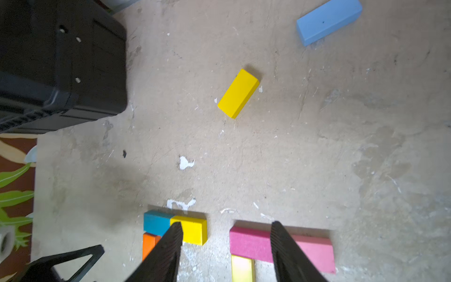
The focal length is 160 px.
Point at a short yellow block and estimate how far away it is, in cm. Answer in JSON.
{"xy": [243, 265], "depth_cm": 20.8}
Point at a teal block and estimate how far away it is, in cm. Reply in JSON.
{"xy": [157, 220], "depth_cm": 26.7}
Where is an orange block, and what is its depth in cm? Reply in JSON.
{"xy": [151, 239], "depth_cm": 27.2}
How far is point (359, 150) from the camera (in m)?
0.18
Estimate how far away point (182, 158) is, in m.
0.27
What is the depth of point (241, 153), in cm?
23.2
